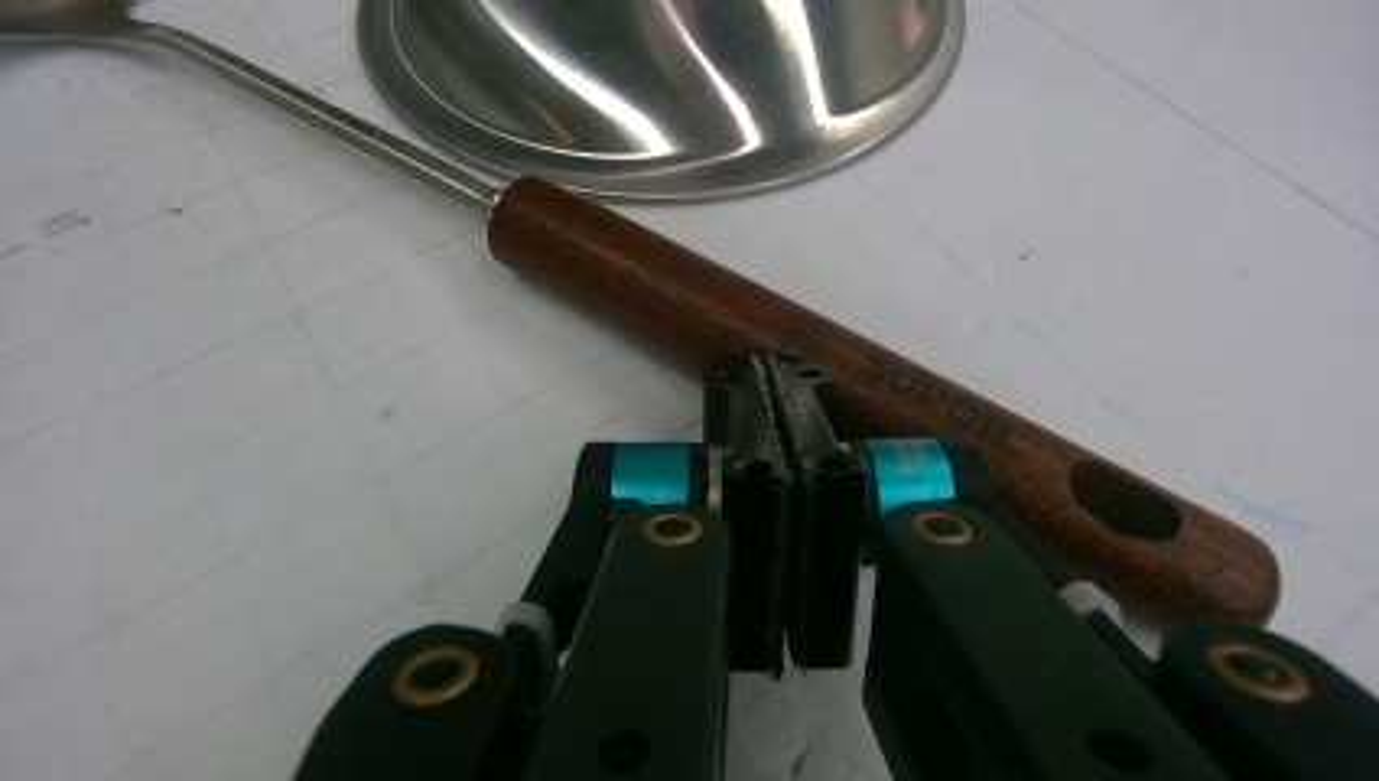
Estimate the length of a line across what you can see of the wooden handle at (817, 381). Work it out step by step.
True span ≈ 12.3 cm
Edge pixels: (491, 215), (1274, 613)
Span in pixels = sqrt((1274 - 491)^2 + (613 - 215)^2) = 878 px
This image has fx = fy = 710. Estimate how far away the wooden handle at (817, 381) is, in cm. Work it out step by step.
Depth = focal length * true span / span in pixels = 710 * 12.3 / 878 = 9.9 cm
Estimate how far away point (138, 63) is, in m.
0.161
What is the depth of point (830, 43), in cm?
14.7
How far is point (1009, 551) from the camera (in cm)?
6.3
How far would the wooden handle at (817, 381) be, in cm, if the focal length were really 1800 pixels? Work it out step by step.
Depth = focal length * true span / span in pixels = 1800 * 12.3 / 878 = 25.2 cm
